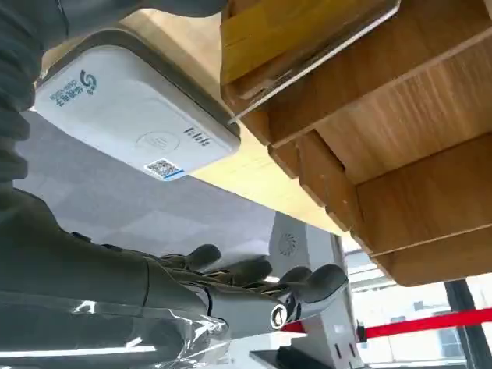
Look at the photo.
Quick question, how long is the white card sensor? Answer in mm.
Roughly 124 mm

Looking at this photo, what's the depth of the white card sensor? Answer in mm.
Roughly 223 mm

